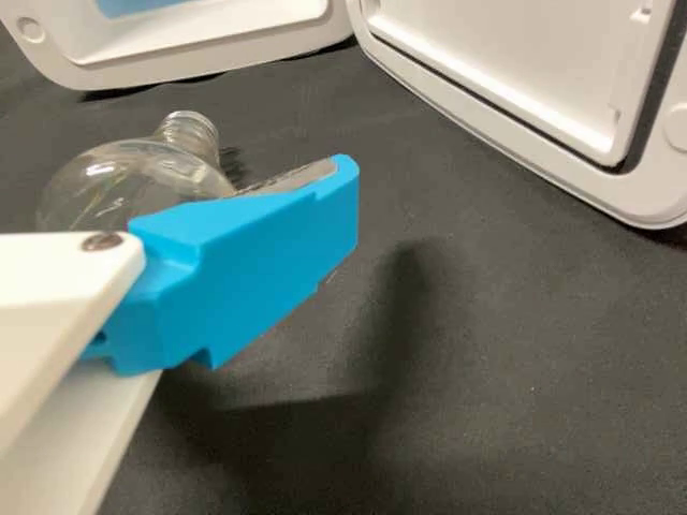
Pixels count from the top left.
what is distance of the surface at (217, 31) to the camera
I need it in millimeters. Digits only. 376
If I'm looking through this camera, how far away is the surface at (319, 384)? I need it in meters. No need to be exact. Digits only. 0.19
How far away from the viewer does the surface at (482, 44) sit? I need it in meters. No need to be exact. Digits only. 0.24
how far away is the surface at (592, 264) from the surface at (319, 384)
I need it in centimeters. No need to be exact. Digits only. 12
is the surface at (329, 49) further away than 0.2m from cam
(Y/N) Y.
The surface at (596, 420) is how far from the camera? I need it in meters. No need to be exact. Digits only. 0.16
